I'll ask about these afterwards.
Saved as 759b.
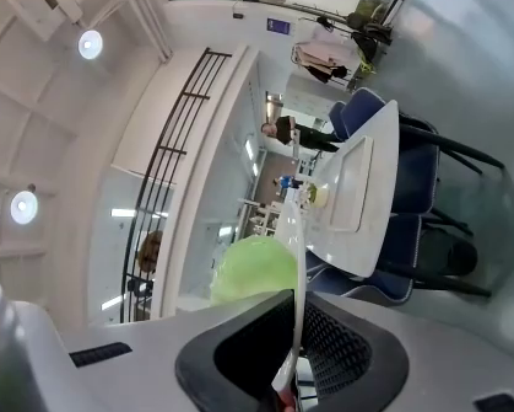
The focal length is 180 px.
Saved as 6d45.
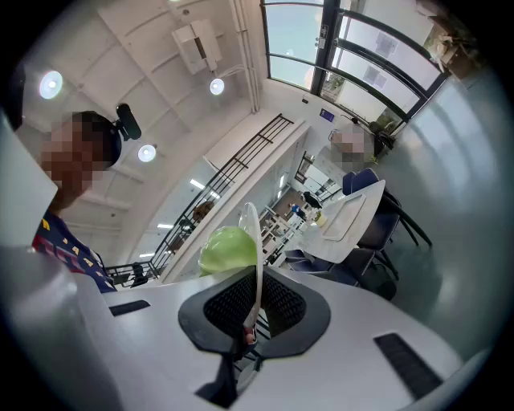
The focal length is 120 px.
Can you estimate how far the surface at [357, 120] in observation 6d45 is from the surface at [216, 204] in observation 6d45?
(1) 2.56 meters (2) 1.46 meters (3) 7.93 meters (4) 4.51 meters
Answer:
(4) 4.51 meters
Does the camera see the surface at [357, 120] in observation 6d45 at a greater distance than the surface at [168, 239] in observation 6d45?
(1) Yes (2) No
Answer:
(2) No
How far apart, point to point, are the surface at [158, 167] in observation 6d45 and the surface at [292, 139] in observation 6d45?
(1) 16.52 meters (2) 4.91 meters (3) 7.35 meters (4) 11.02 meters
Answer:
(2) 4.91 meters
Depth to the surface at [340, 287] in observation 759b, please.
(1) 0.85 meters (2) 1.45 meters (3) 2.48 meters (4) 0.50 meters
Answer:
(1) 0.85 meters
